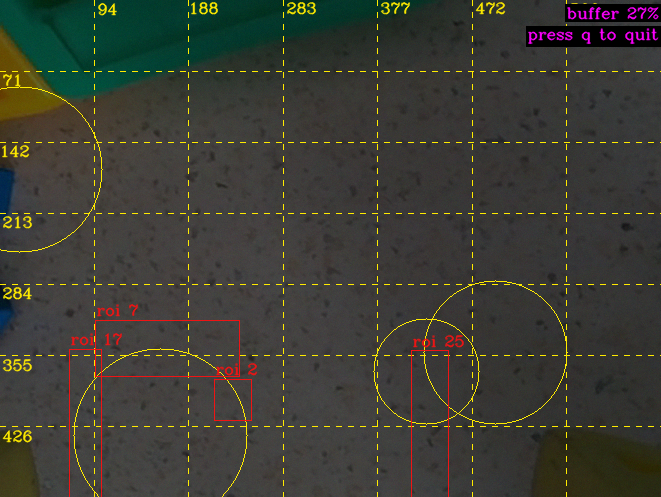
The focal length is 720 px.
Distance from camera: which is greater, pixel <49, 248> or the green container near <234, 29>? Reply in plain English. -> I think pixel <49, 248>.
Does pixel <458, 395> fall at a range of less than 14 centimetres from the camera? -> no
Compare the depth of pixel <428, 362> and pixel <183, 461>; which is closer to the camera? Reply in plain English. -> Should be pixel <428, 362>.
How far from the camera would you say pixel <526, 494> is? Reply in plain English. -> Close to 18.8 centimetres.
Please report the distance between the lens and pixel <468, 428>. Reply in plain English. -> The depth is 19.4 centimetres.
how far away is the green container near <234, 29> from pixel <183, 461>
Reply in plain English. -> Around 13.7 centimetres.
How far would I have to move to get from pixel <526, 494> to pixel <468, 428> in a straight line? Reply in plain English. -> 2.1 centimetres
